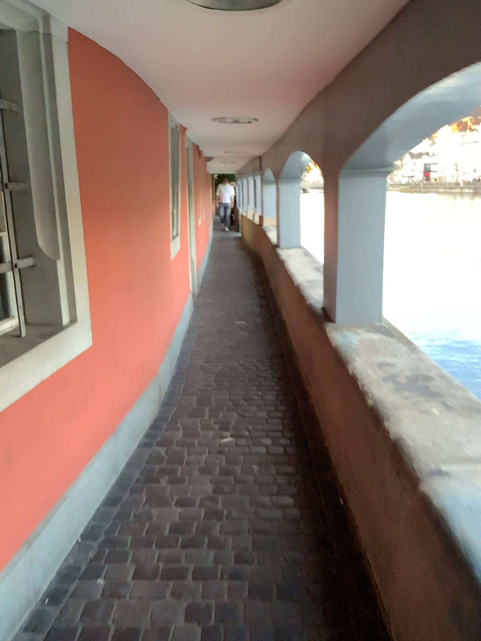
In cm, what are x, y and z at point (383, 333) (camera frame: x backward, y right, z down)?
(-282, 76, 10)

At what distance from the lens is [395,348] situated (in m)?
2.55

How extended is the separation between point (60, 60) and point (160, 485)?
184 centimetres

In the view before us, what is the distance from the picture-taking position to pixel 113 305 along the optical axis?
2.53 meters

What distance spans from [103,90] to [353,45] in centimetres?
108

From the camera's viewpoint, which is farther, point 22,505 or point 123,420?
point 123,420

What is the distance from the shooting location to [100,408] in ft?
7.89

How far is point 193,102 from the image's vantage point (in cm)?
357

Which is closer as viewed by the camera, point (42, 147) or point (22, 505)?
point (22, 505)

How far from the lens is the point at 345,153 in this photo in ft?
8.75

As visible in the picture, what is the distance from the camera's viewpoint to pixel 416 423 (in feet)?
5.83

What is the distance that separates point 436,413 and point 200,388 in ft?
6.83

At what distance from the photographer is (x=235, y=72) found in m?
2.68

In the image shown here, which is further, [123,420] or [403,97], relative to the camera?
[123,420]

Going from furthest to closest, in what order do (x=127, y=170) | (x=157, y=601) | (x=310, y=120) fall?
(x=310, y=120), (x=127, y=170), (x=157, y=601)

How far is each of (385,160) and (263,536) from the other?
6.12 feet

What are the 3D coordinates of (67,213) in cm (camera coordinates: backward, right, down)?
(-201, -65, -38)

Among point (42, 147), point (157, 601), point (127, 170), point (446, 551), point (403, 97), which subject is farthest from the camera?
point (127, 170)

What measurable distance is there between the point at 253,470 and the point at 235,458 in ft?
0.50

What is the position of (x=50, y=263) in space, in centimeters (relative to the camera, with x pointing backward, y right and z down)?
(-203, -72, -19)

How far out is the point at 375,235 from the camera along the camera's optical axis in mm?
2969

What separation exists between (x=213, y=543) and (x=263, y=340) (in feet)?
8.85

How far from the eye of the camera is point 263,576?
6.34 ft
